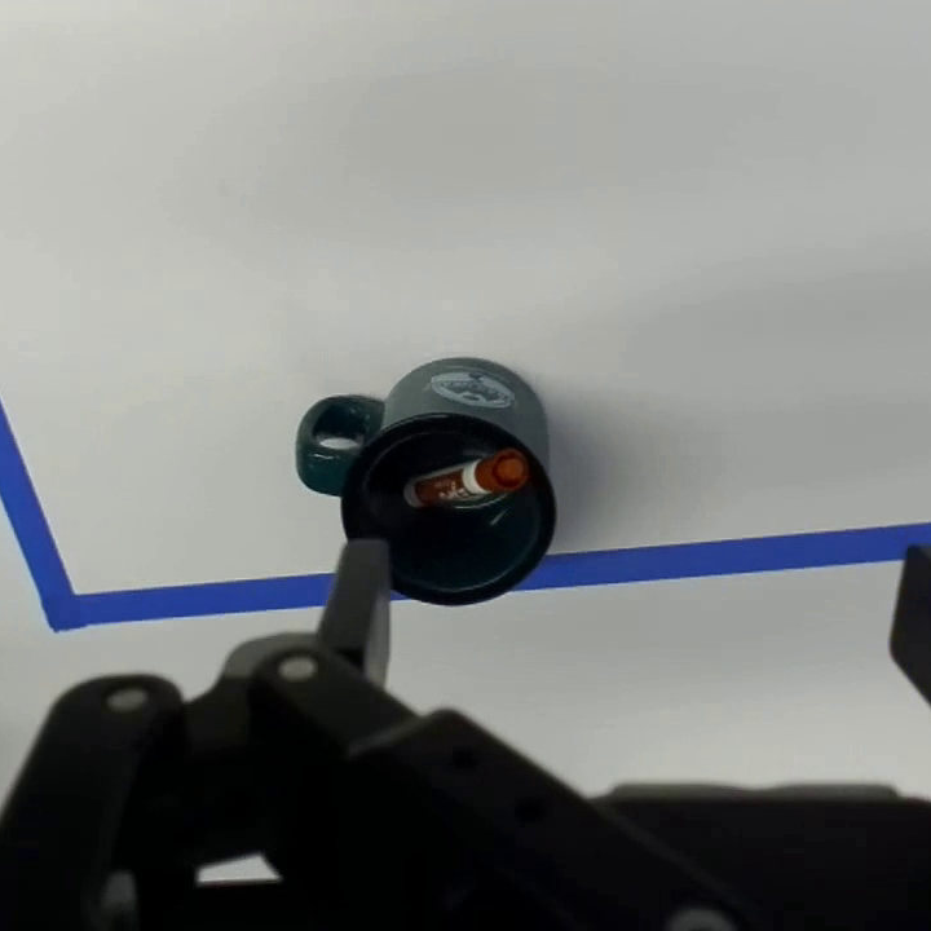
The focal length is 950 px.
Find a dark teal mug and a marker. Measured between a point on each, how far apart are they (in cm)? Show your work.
Dark teal mug: pixel (460, 411), depth: about 43.7 cm
Marker: pixel (489, 476), depth: about 42.6 cm
Difference in the image plane: about 3.2 cm
Depth difference = 43.7 - 42.6 = 1.1 cm
Straight-line distance = sqrt(difference in the image plane^2 + depth difference^2) = sqrt(3.2^2 + 1.1^2) = 3.4 cm
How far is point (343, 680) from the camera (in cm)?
11.3
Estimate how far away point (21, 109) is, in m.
0.476
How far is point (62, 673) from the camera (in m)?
0.647
